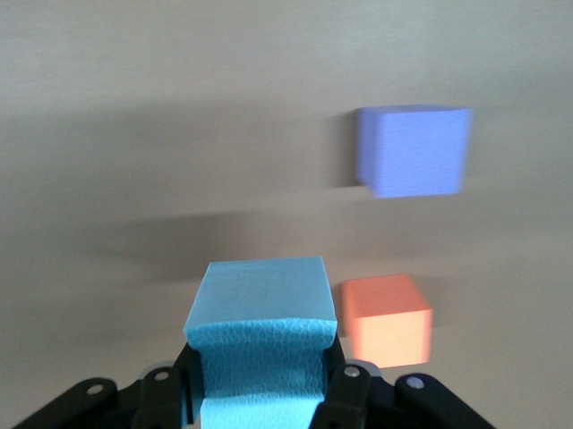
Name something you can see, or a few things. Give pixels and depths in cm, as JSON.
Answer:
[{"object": "small violet-purple matte cube", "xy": [414, 150], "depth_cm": 23.8}, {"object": "small orange-red matte cube", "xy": [387, 319], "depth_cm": 29.7}, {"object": "small light sky-blue matte cube", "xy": [260, 332], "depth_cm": 13.6}]

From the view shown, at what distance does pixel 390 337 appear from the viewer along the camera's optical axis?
0.994 feet

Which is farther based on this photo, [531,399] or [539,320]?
[531,399]

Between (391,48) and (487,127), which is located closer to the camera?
(391,48)

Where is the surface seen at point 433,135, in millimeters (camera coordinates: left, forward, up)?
(-99, 235, 55)

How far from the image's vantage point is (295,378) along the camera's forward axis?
0.141 meters

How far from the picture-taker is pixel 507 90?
28.6cm

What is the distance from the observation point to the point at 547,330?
1.256 feet

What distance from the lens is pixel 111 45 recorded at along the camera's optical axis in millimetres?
261

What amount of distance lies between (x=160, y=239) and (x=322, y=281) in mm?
207

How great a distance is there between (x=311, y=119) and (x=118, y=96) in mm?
156

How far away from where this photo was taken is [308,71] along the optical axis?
0.898 ft

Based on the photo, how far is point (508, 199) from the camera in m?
0.323

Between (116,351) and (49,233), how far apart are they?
0.474 ft

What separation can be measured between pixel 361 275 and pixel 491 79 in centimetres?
20.7

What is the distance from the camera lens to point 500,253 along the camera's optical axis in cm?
34.4

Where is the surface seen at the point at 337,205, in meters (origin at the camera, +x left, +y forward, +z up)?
(-0.044, 0.317, 0.010)

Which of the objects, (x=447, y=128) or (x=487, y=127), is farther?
(x=487, y=127)
